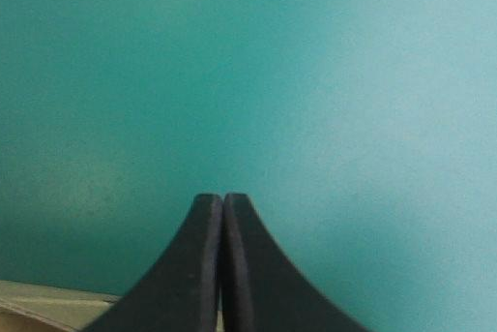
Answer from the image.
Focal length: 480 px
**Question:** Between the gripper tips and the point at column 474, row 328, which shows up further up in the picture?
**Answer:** The gripper tips.

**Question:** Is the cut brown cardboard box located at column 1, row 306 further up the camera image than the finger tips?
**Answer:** No.

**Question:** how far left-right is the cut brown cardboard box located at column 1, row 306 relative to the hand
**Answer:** Left 5.9 cm.

